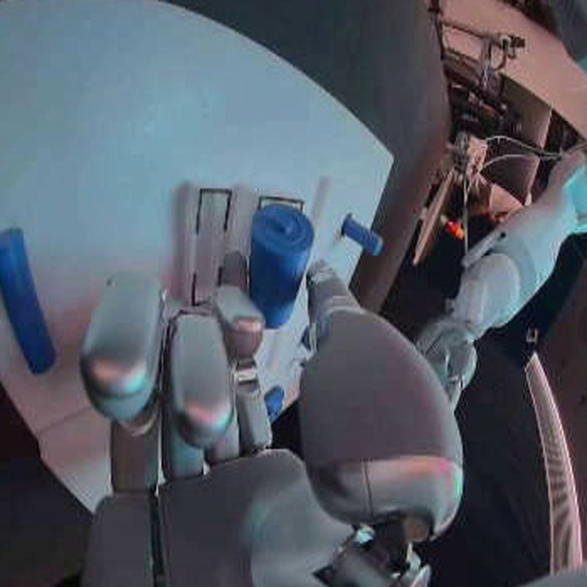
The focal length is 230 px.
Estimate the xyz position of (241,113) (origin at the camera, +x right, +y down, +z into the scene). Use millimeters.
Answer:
(-27, -80, 108)

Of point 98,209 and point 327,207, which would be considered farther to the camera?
point 327,207

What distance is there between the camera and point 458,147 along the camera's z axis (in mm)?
949

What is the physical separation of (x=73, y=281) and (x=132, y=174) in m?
0.048

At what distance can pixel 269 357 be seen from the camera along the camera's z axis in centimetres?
25.0

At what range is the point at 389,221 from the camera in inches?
15.32

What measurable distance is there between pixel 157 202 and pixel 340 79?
0.156 meters

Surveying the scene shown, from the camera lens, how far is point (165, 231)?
0.104 meters

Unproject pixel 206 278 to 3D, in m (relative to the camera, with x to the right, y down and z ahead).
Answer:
(-0.051, -0.008, 0.125)

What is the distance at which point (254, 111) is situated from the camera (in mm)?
114

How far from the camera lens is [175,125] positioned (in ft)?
0.281

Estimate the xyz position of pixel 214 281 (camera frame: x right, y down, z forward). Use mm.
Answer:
(-47, -6, 130)

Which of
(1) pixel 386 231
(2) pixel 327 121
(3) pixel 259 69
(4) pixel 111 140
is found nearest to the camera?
(4) pixel 111 140

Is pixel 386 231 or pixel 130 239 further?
pixel 386 231

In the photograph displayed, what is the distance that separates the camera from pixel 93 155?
0.062m

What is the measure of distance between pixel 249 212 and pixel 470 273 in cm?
37.4

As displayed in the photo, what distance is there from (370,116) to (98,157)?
234 millimetres

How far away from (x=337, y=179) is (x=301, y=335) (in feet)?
0.521

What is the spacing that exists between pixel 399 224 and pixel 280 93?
1.357 ft

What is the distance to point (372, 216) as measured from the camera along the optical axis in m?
0.307

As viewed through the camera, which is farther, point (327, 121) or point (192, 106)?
point (327, 121)

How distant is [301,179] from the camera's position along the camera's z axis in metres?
0.166

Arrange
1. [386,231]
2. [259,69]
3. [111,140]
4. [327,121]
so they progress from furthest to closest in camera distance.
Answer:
1. [386,231]
2. [327,121]
3. [259,69]
4. [111,140]
